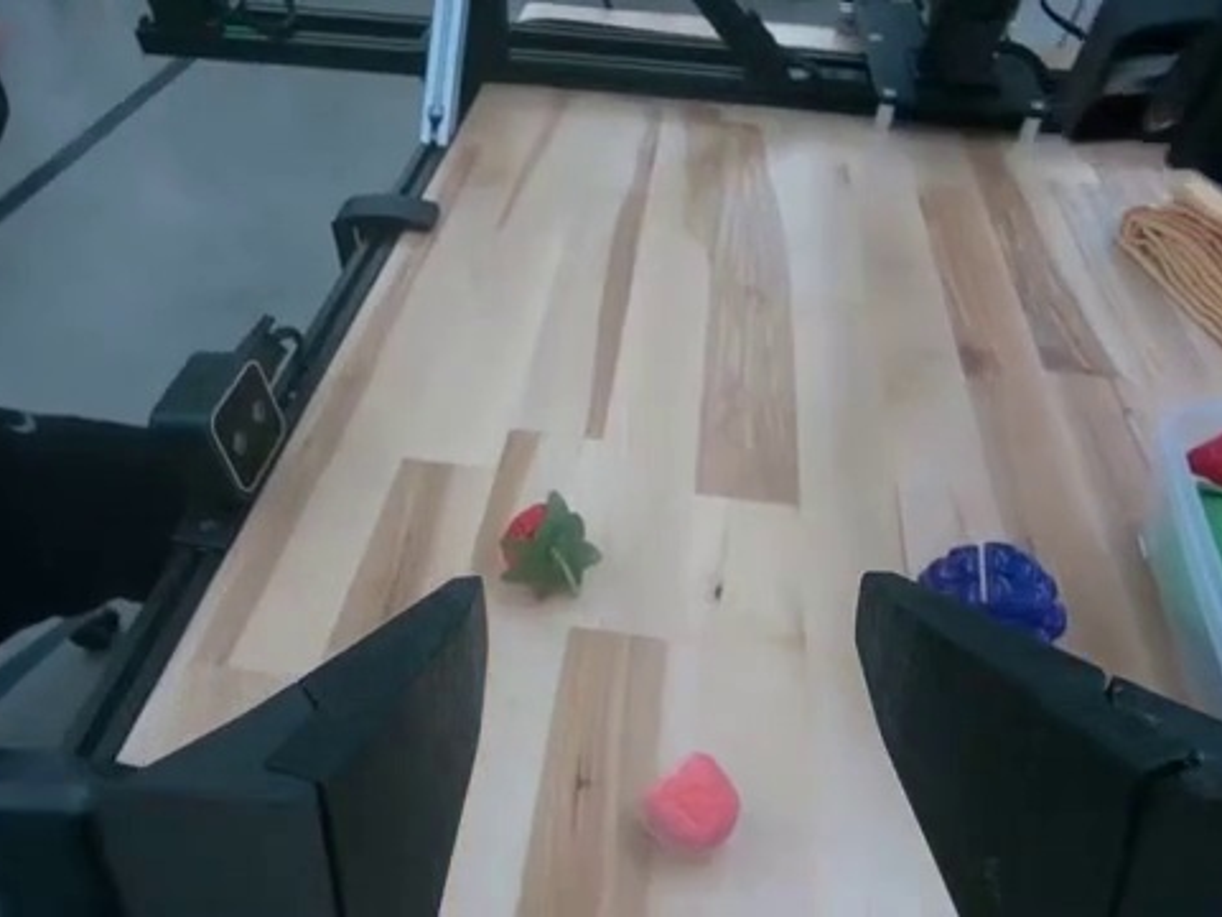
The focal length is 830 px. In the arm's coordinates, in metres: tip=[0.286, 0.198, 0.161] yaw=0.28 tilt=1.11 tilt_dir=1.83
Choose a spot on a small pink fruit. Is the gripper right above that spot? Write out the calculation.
Small pink fruit: pixel (691, 803)
Going straight down, the gripper lands: below the picture
Offset right in the picture ≈ 0.025 m
Offset up in the picture ≈ 0.033 m
Picture right, in the arm's axes = (cos(yaw), sin(yaw)) = (cos(0.28), sin(0.28)) = (0.961, 0.276)
Picture up, in the arm's axes = (-sin(yaw), cos(yaw)) = (-0.276, 0.961)
Move = offset right · picture right + offset up · picture up = 0.025 · (0.961, 0.276) + 0.033 · (-0.276, 0.961) = (0.015, 0.039) m
Target = tip + move = (0.286, 0.198) + (0.015, 0.039) = (0.301, 0.237) m
Distance to move = √(0.015² + 0.039²) = 0.042 m
Lined up (within 0.02 m)? 0.042 ≥ 0.02, so no
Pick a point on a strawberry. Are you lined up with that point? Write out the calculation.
Strawberry: pixel (551, 551)
Going straight down, the gripper lands: below the picture
Offset right in the picture ≈ -0.020 m
Offset up in the picture ≈ 0.126 m
Picture right, in the arm's axes = (cos(yaw), sin(yaw)) = (cos(0.28), sin(0.28)) = (0.961, 0.276)
Picture up, in the arm's axes = (-sin(yaw), cos(yaw)) = (-0.276, 0.961)
Move = offset right · picture right + offset up · picture up = -0.020 · (0.961, 0.276) + 0.126 · (-0.276, 0.961) = (-0.054, 0.116) m
Target = tip + move = (0.286, 0.198) + (-0.054, 0.116) = (0.232, 0.314) m
Distance to move = √((-0.054)² + 0.116²) = 0.128 m
Lined up (within 0.02 m)? 0.128 ≥ 0.02, so no
